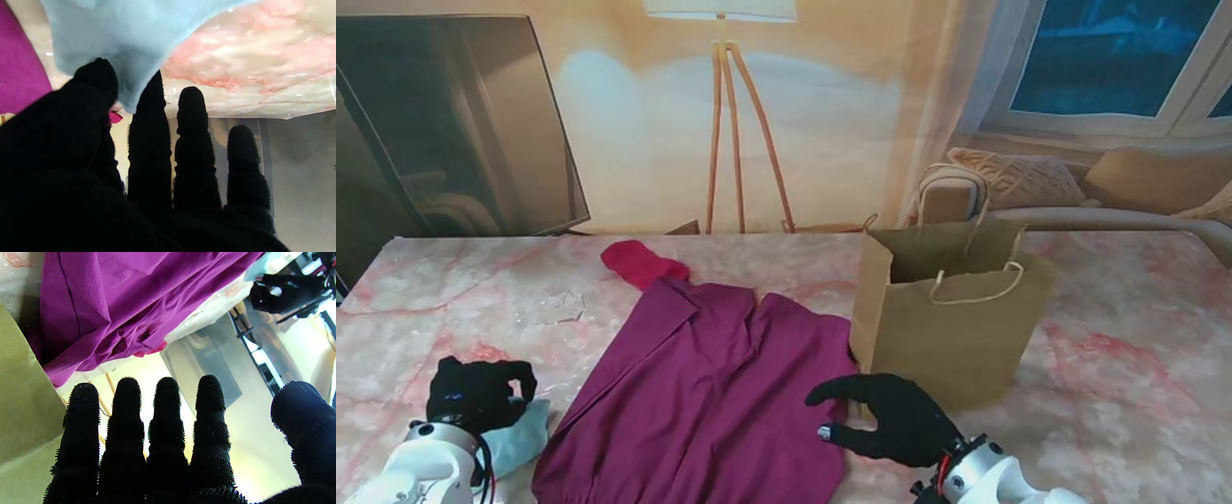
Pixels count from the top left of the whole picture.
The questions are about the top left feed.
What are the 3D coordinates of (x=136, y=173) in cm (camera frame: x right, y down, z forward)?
(-1.7, 2.6, 10.6)

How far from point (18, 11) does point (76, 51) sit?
0.113ft

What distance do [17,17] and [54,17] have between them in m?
0.03

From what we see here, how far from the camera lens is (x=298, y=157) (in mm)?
551

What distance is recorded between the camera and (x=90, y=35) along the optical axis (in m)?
0.10

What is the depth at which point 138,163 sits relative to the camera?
0.11 metres

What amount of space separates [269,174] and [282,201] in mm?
76

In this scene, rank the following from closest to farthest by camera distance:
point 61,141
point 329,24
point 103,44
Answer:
point 61,141
point 103,44
point 329,24

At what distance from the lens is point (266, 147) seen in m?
0.55

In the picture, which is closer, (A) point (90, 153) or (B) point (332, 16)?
(A) point (90, 153)

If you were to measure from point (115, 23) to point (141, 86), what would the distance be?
3.5 centimetres

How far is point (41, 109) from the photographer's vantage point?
5.9cm

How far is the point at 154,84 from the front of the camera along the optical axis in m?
0.12

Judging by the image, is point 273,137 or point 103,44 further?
point 273,137

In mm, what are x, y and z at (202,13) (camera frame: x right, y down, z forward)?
(17, -57, 98)

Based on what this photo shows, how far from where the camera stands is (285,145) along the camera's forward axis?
21.77 inches

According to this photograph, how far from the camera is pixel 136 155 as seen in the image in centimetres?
10.8
